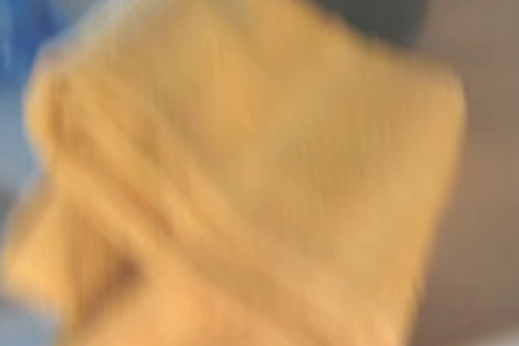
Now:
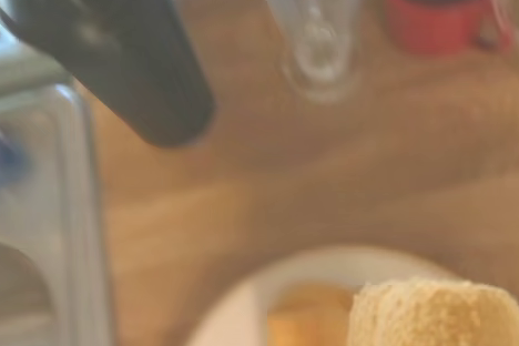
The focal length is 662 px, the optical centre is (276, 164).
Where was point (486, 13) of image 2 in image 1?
out of view
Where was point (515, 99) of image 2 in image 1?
out of view
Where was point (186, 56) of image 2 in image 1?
out of view
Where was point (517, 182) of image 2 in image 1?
out of view
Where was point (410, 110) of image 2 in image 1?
out of view
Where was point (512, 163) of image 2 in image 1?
out of view
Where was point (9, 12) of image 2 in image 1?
out of view
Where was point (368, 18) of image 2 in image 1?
out of view
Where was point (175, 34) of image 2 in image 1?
out of view
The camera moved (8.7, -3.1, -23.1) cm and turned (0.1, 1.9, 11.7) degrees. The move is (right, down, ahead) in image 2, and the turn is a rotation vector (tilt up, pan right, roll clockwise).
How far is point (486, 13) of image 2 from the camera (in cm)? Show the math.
Match in image 1: out of view, so can't triangulate
Estimated depth ≈ 48.6 cm
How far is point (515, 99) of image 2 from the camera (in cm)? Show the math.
Match in image 1: out of view, so can't triangulate
Estimated depth ≈ 51.5 cm
